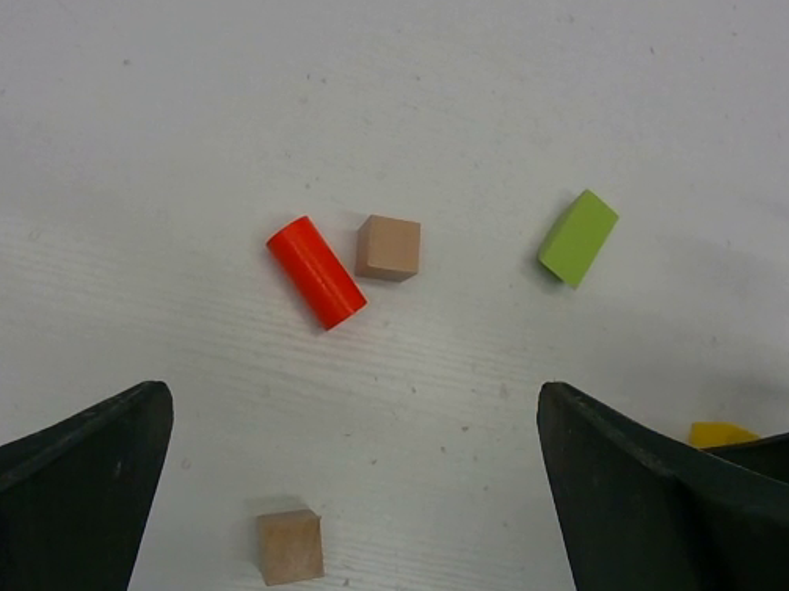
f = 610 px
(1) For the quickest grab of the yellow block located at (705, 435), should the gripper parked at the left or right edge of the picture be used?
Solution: Right.
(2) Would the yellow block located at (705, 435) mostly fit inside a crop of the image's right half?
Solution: Yes.
